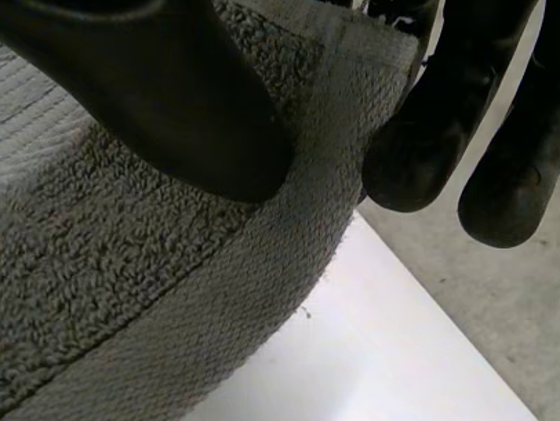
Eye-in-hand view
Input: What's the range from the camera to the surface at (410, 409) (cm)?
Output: approx. 35.3cm
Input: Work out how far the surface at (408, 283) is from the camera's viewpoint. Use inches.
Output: approx. 19.3in
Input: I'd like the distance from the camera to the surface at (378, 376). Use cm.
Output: approx. 35.7cm
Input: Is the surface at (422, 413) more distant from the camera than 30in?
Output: no
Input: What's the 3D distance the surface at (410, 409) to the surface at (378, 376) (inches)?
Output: approx. 1.2in
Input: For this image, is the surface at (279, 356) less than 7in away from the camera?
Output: no
